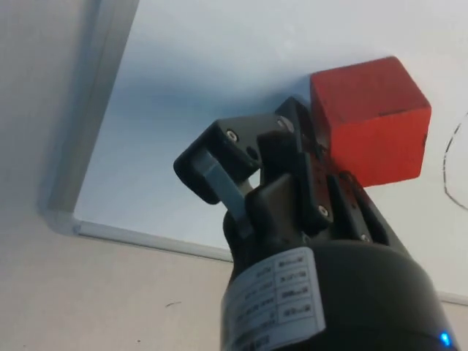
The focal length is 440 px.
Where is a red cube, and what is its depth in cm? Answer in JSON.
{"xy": [373, 111], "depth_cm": 22.4}
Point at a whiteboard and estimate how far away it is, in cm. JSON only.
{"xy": [203, 61], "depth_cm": 25.4}
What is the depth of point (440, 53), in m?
0.262
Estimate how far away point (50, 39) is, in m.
0.239
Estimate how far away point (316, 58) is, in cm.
25.8
